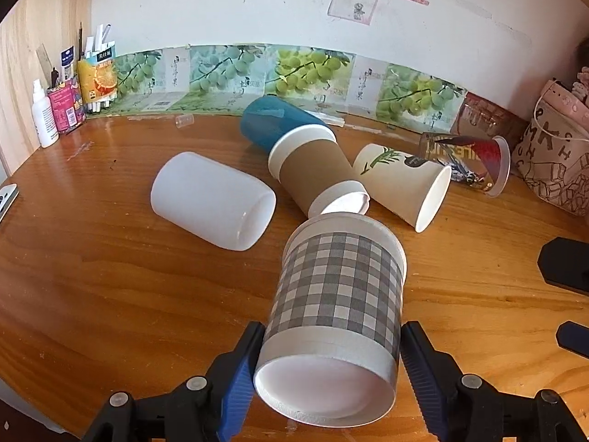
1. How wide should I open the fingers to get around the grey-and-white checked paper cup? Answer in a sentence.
Width-wise, the grey-and-white checked paper cup comes in at 4.9 centimeters.
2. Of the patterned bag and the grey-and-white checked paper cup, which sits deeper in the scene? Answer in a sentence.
Of the patterned bag and the grey-and-white checked paper cup, the more distant from the viewpoint is the patterned bag.
